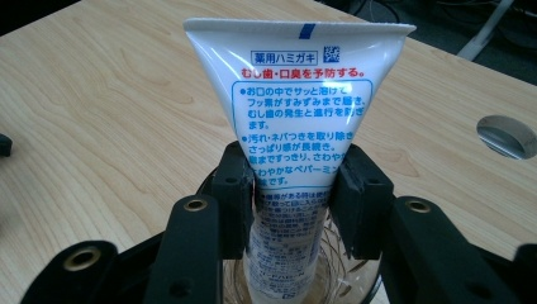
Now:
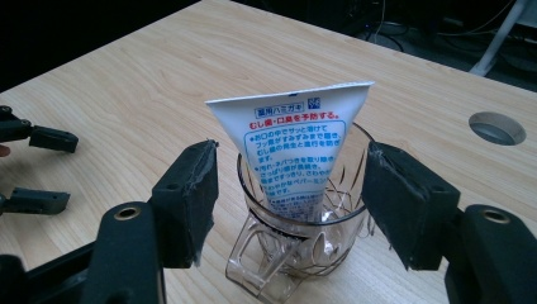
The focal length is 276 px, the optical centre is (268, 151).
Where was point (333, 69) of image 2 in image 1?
hidden
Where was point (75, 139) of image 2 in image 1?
[9, 143]
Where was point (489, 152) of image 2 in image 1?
[498, 167]
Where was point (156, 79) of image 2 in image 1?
[115, 60]
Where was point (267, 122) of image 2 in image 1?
moved
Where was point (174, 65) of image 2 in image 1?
[137, 42]
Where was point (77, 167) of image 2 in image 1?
[13, 176]
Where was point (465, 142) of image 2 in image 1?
[471, 154]
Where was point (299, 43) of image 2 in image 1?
[286, 19]
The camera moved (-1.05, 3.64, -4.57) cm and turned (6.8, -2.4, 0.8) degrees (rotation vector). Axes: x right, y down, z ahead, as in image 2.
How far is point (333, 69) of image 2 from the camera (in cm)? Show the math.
Same point in image 1: hidden, so can't triangulate
Depth ≈ 37.1 cm
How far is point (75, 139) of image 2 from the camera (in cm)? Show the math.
Same point in image 1: (9, 143)
Lens distortion: small
Without the rotation = (9, 143) rotated by (-6.8, 2.4, -0.8) degrees = (29, 179)
Parallax in x = 29 - 75 = -46 px
Pixels from centre = 29 - 268 = -239 px
Depth = (focal length · move right - pixels from centre · move ahead) / parallax = (276 · (-1.05) - (-239) · (-4.57)) / (-46) = (-289.8 - 1092.23) / (-46) = -1382.03 / (-46) = 30.0 cm
